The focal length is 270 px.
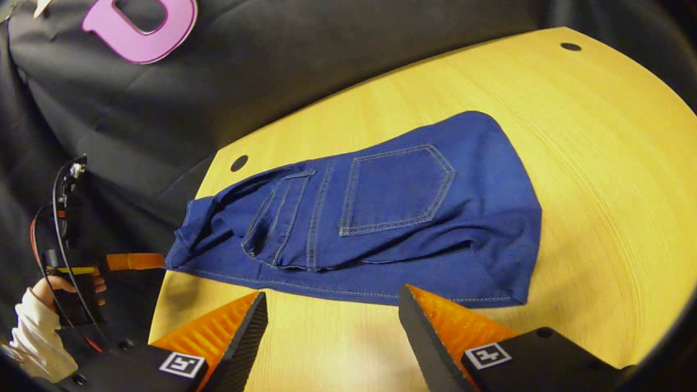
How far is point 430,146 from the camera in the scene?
30.3cm

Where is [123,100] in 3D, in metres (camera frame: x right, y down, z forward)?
(-0.587, -0.278, 0.461)

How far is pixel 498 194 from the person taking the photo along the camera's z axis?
9.24 inches

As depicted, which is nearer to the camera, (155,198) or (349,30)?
(349,30)

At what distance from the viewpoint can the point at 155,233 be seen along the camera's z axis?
760 millimetres

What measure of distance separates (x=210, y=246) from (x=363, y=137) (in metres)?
0.355

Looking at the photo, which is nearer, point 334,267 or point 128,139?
point 334,267

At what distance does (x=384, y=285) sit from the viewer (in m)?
0.268

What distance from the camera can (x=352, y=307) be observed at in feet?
0.880

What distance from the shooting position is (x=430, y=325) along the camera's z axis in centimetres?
10.1

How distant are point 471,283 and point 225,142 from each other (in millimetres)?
698

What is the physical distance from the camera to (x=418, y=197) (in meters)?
0.273

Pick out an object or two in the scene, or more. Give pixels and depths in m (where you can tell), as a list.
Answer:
- back pocket (399, 189): 0.293 m
- white sleeve (37, 329)

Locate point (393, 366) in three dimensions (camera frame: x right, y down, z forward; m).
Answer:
(0.047, 0.187, 0.204)

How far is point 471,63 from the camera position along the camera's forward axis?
0.454 m

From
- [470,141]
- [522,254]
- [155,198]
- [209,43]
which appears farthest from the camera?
[155,198]

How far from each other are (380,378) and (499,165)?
27.3 cm

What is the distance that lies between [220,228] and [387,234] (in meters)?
0.312
